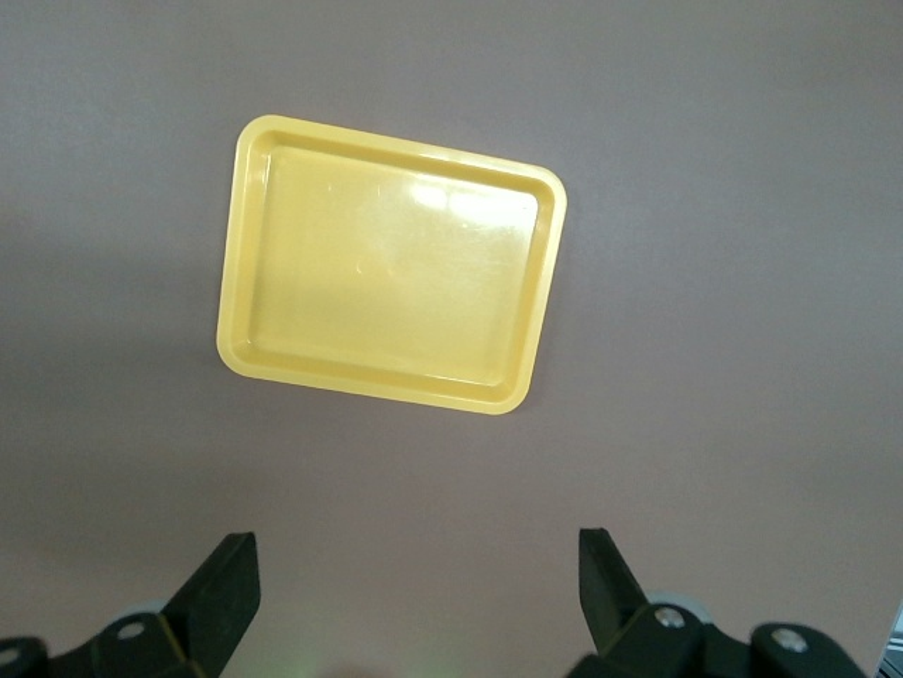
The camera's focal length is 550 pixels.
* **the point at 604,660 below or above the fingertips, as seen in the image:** below
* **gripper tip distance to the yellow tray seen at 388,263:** 17.7 inches
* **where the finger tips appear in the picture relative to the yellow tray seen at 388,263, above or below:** below
